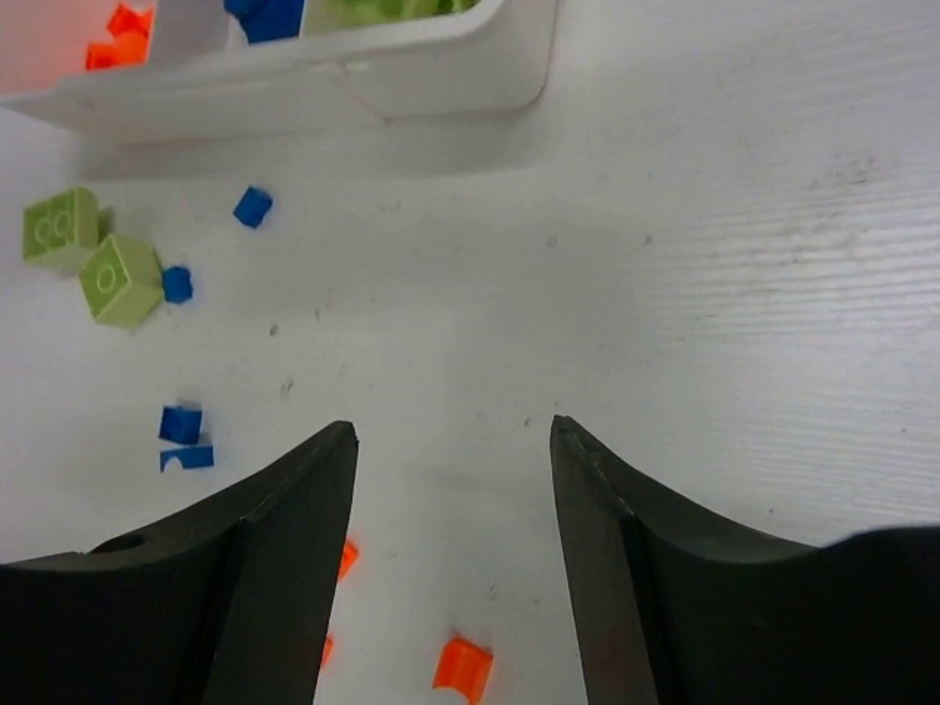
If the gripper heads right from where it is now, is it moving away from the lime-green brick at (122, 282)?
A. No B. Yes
B. Yes
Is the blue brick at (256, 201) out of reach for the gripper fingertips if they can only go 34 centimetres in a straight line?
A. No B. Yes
A. No
